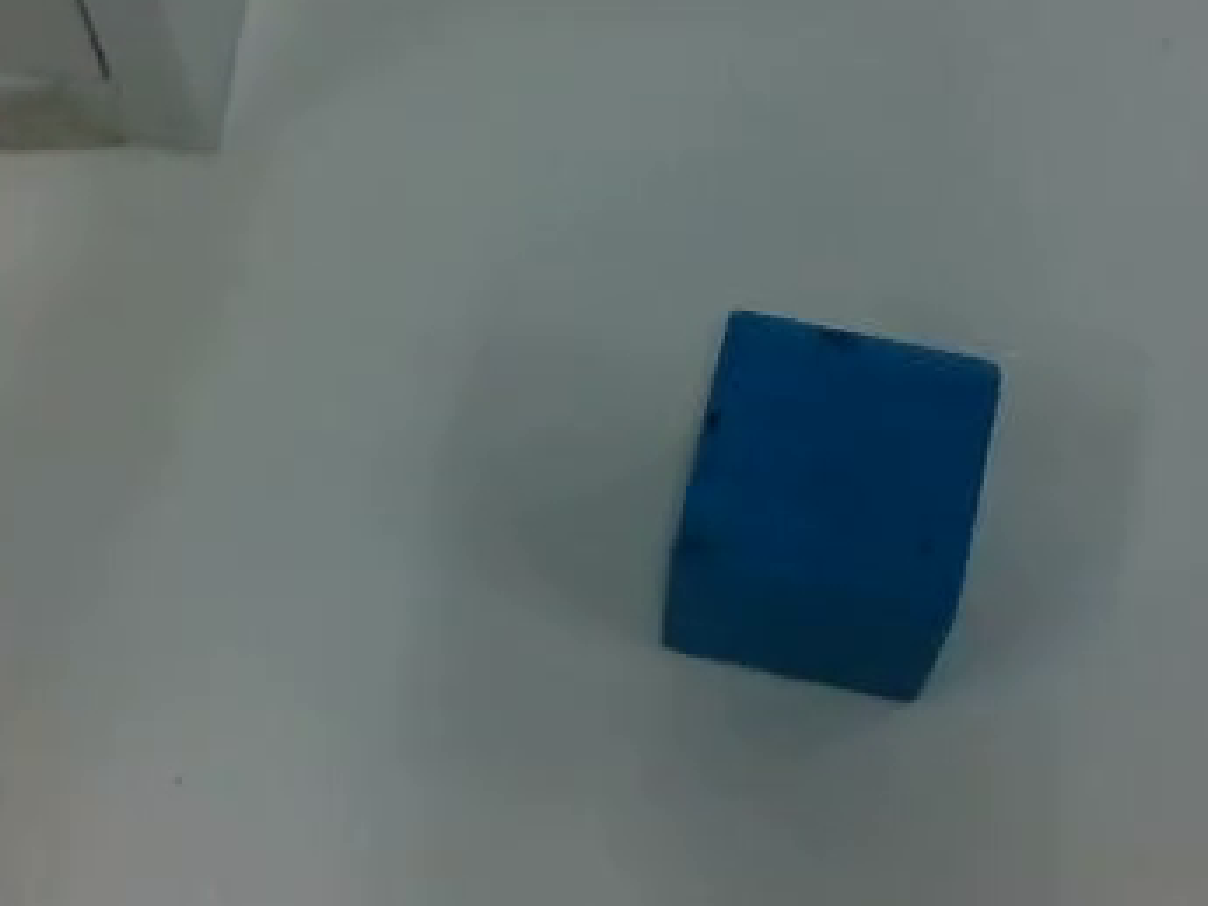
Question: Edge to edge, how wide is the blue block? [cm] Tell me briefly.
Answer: Just about 5.0 centimetres.

